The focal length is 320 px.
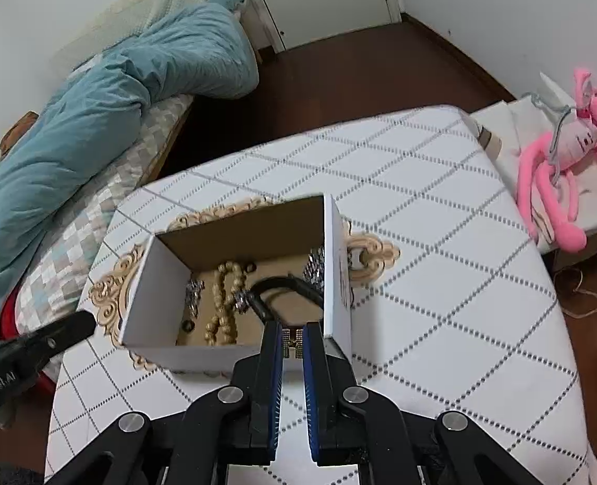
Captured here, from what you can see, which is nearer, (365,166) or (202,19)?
(365,166)

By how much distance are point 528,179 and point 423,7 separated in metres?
1.494

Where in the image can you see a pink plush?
(564,155)

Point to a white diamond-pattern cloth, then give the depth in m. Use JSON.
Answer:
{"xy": [450, 312], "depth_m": 0.230}

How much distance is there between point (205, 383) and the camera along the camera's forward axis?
0.262 m

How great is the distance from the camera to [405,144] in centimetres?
36.1

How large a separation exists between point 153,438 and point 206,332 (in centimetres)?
23.8

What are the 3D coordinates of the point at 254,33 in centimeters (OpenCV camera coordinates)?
(-29.8, -144.8, 186.8)

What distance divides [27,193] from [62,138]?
0.128m

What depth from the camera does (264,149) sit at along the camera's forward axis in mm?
447

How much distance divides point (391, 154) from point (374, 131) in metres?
0.056

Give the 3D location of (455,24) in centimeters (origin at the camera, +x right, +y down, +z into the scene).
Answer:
(72.6, -100.7, 109.7)

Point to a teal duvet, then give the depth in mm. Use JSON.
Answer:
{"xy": [85, 119], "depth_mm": 501}

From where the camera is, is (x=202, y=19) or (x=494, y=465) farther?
(x=202, y=19)

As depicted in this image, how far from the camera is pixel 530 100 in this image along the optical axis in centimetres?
63.2

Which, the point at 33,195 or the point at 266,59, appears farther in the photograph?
the point at 266,59

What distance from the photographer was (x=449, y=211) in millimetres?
286

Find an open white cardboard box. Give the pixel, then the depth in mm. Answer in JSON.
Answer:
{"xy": [148, 291], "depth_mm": 275}

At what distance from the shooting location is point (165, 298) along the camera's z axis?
0.295m

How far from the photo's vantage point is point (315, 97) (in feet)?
4.625

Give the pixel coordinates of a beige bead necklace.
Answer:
[223, 306]

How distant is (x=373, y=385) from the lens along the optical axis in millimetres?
218
